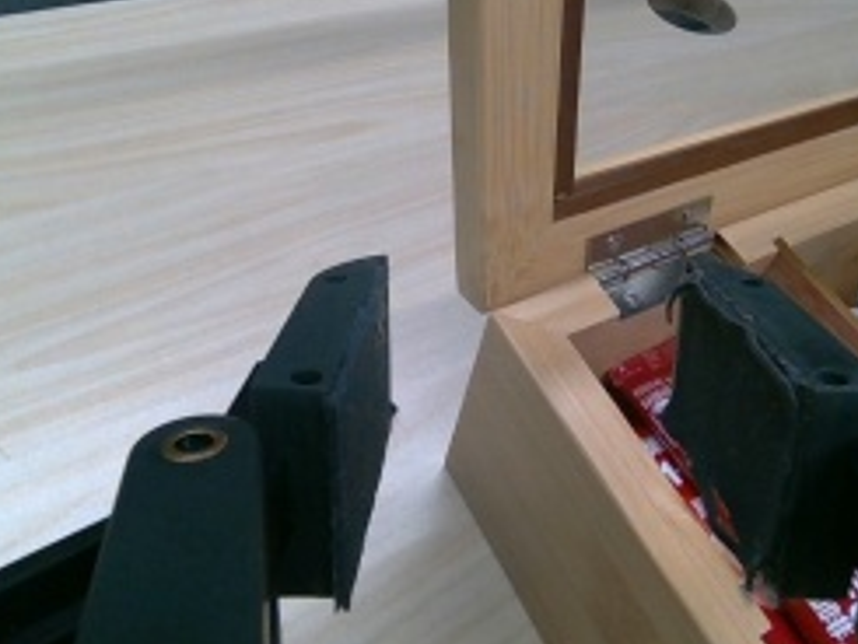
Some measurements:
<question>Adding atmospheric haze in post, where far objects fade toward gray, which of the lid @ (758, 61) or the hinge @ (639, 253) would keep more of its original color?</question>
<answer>the hinge</answer>
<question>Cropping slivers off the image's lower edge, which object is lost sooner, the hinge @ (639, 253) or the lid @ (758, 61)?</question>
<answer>the hinge</answer>
